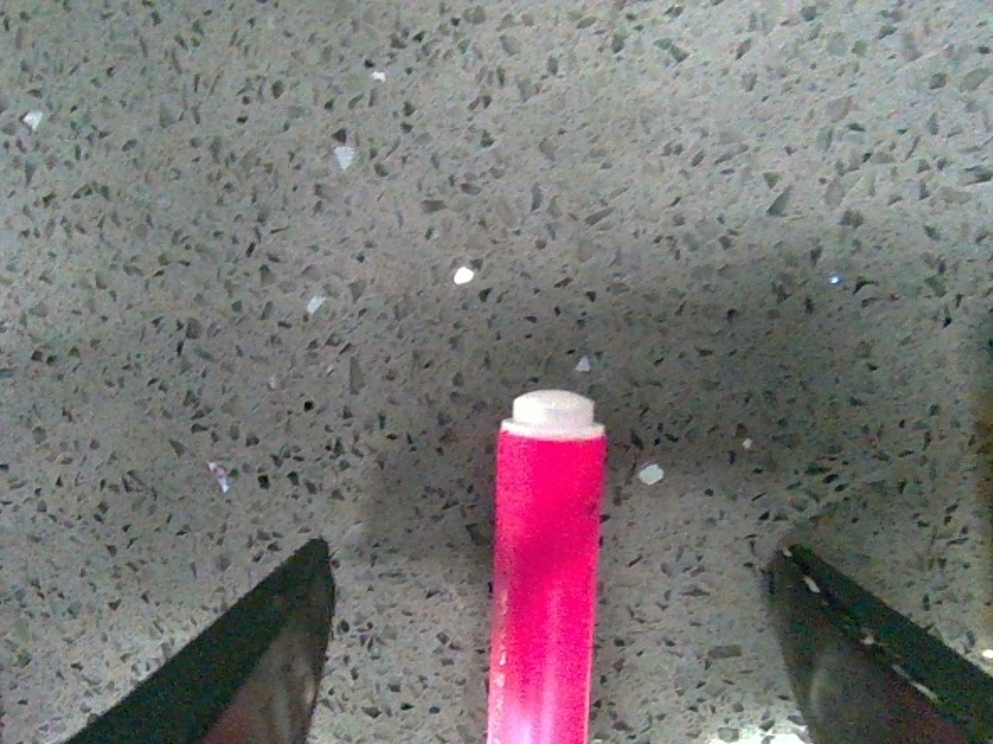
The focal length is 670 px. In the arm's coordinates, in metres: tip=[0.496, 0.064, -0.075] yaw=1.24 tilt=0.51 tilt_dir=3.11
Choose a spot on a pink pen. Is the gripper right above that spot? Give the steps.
Pink pen: at (551, 445)
Going straight down, the gripper lands at: (539, 562)
Offset right in the image: about 0.002 m
Offset up in the image: about 0.019 m
Image right, in the arm's axes = (cos(yaw), sin(yaw)) = (cos(1.24), sin(1.24)) = (0.325, 0.946)
Image up, in the arm's axes = (-sin(yaw), cos(yaw)) = (-0.946, 0.325)
Move = offset right * image right + offset up * image up = 0.002 * (0.325, 0.946) + 0.019 * (-0.946, 0.325) = (-0.017, 0.008) m
Goal = tip + move = (0.496, 0.064) + (-0.017, 0.008) = (0.479, 0.072) m
Distance to move = sqrt((-0.017)^2 + 0.008^2) = 0.019 m
Lined up (within 0.02 m)? 0.019 < 0.02, so yes
